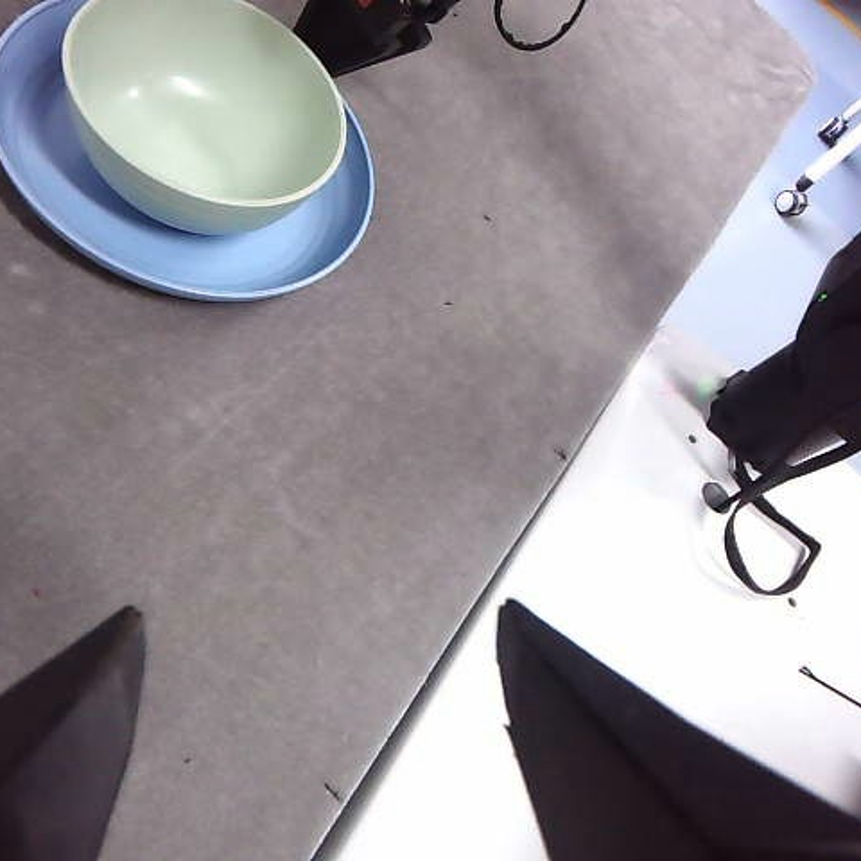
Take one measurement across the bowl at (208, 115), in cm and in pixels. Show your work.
Physical size ≈ 13.5 cm
Opposite edges: (74, 117), (343, 117)
Size in the image = 343 − 74 = 269 px
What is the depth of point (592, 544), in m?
0.435
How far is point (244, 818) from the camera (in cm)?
31.2
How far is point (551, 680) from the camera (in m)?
0.096
